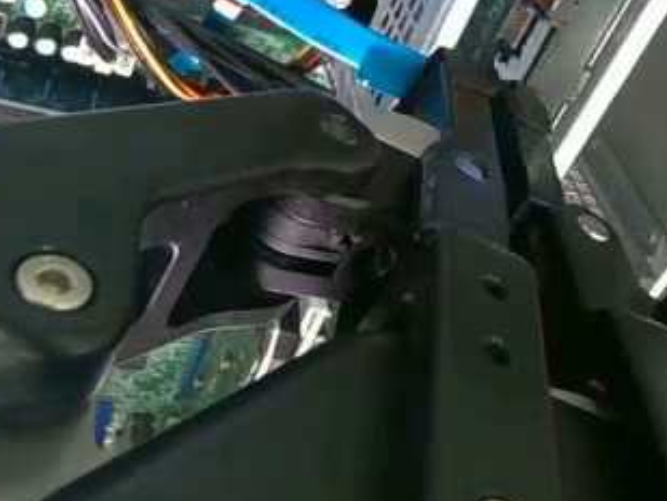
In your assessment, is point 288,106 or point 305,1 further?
point 305,1

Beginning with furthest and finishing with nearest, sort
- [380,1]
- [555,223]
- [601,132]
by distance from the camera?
[601,132]
[380,1]
[555,223]

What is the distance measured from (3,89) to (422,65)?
198 mm

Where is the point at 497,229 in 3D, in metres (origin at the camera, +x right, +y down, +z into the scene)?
(0.021, -0.003, 0.106)

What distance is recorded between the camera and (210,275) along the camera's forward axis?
0.11 metres

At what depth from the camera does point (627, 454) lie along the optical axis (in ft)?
0.28

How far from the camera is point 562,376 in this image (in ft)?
0.35

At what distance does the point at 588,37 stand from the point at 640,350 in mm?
110

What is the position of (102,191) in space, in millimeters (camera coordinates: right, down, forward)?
(-22, -6, 84)

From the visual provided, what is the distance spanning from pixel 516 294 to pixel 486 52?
0.11 m

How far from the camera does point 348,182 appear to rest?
10.9 centimetres

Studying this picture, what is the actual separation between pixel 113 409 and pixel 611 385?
393 mm

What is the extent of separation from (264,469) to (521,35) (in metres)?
0.14

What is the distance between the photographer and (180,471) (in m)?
0.07

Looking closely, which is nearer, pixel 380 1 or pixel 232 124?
pixel 232 124

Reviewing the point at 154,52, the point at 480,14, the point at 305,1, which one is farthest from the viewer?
the point at 154,52

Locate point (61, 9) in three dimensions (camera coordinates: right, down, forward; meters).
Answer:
(-0.095, -0.085, 0.305)

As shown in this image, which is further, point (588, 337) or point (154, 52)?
point (154, 52)

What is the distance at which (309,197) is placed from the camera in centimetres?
10.7

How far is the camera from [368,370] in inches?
3.26

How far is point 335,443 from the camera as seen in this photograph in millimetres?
74

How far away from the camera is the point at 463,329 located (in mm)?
81
